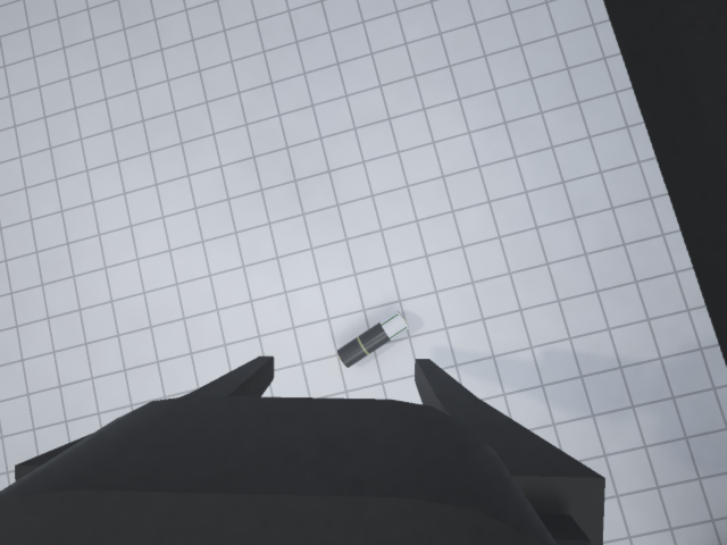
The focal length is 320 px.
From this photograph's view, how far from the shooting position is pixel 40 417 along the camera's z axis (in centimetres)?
24.1

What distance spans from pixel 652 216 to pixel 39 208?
1.477ft

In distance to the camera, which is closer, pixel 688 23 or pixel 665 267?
pixel 665 267

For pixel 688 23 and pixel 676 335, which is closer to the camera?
pixel 676 335

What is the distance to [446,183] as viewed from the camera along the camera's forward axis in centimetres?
23.1

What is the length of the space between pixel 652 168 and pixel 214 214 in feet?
1.022

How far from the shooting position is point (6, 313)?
0.249 m

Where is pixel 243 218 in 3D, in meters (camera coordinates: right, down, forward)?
(-0.089, -0.040, 0.240)

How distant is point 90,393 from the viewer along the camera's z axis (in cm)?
24.0

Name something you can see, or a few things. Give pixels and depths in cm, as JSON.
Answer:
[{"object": "battery", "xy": [373, 340], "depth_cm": 21.4}]

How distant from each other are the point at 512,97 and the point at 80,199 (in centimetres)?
33.4

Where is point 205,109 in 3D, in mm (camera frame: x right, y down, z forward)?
(-121, -125, 248)

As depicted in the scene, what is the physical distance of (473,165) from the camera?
231 millimetres

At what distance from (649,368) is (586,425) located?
0.056m

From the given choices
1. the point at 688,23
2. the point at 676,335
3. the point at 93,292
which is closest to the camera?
the point at 676,335

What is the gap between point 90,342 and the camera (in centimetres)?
24.2

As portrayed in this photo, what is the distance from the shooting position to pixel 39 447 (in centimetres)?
24.0

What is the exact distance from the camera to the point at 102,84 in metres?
0.255
